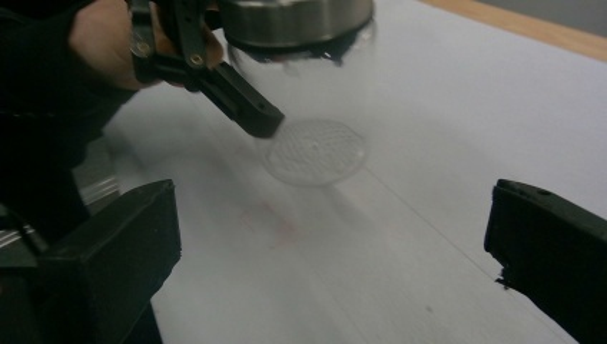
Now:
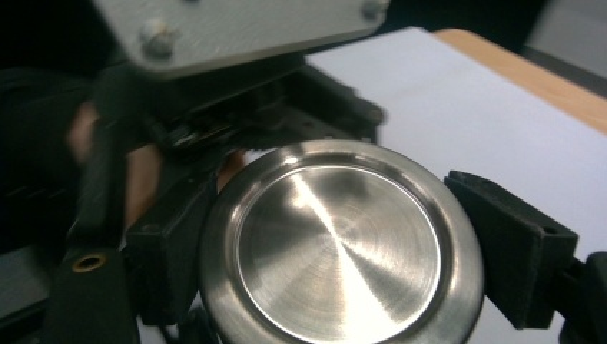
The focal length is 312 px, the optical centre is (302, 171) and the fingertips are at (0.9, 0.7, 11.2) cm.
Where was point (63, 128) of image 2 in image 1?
[64, 34]
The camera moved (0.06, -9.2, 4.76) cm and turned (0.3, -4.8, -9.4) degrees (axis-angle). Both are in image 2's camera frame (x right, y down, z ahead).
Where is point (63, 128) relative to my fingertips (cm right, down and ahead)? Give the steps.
Same point in image 1: (64, 34)
Lens distortion: small
Without the rotation = (64, 34) rotated by (-0.3, 4.8, 9.4) degrees = (127, 10)
Disparity in y = 10 - 128 = -118 px
Pixels from centre = 10 - 171 = -161 px
Depth = (focal length × move down - pixels from centre × move ahead) / disparity = (312 × (-9.2) - (-161) × 4.76) / (-118) = (-2870.4 - (-766.36)) / (-118) = -2104.04 / (-118) = 17.8 cm
Right of the camera ≈ -13.8 cm
Down from the camera ≈ -2.5 cm
From the fingertips = (right, down, depth) - fingertips = (-13.8, -2.5, 17.8) - (0.9, 0.7, 11.2) = (-14.7, -3.2, 6.6) cm
Between the fingers? no
